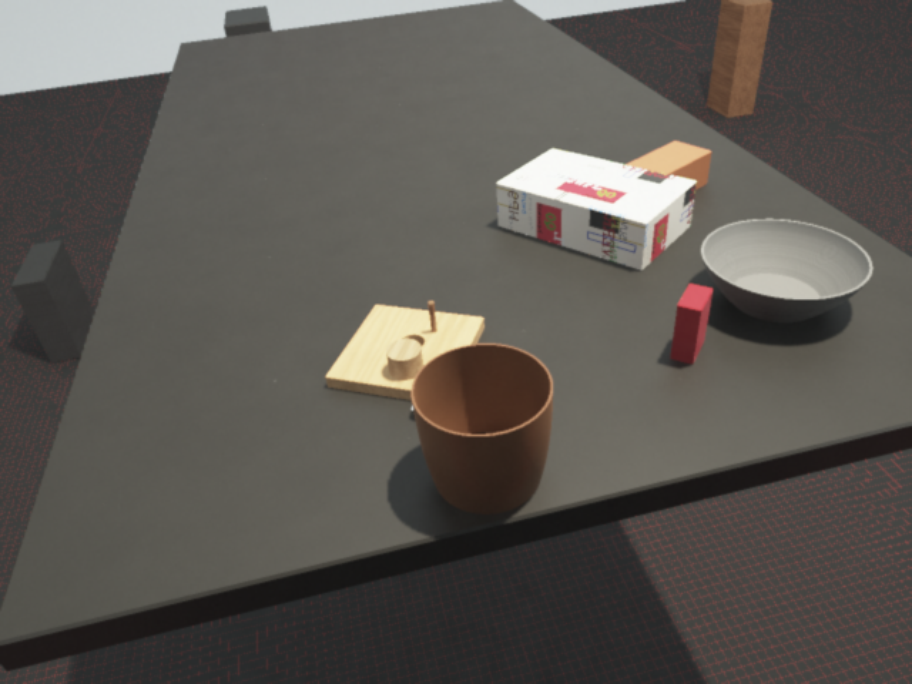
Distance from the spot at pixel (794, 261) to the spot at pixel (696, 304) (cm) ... 18
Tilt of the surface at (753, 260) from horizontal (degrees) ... 50
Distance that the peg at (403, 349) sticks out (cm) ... 2
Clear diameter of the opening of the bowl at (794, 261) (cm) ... 13
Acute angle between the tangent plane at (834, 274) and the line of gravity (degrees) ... 38
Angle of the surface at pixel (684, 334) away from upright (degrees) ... 0
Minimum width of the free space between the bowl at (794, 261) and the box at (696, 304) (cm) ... 3
